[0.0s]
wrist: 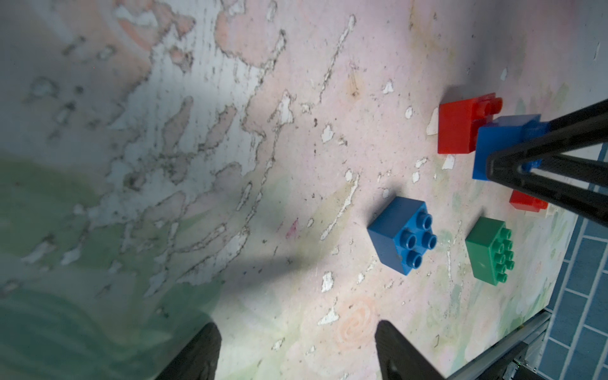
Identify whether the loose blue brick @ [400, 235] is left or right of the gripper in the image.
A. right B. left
A
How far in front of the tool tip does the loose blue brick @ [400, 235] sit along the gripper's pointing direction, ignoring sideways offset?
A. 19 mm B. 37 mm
B
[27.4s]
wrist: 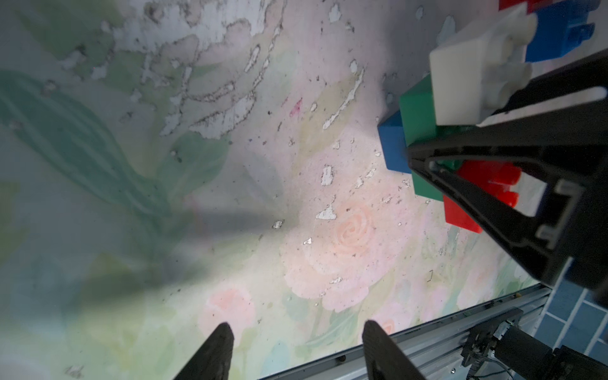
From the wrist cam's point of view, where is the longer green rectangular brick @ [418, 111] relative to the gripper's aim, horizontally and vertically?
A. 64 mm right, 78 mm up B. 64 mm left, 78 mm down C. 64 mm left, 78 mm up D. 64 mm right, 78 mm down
A
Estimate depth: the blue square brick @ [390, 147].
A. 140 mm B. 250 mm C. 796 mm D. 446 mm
A
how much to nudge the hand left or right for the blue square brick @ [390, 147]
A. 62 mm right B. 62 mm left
A
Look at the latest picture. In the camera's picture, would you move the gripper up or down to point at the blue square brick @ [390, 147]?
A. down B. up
B
